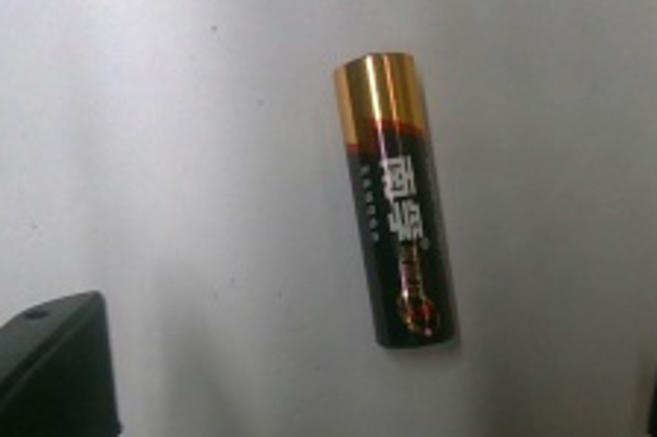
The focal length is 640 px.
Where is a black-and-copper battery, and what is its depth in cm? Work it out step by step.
Pixel: (376, 80)
Opposite edges: (373, 54), (420, 343)
Size in pixels = √((420 - 373)² + (343 - 54)²) = 293 px
Real size ≈ 4.8 cm
Distance from the camera = focal length × real size / size in pixels = 640 × 4.8 / 293 = 10.5 cm
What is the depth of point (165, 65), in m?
0.114
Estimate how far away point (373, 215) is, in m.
0.106
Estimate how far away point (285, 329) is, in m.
0.120
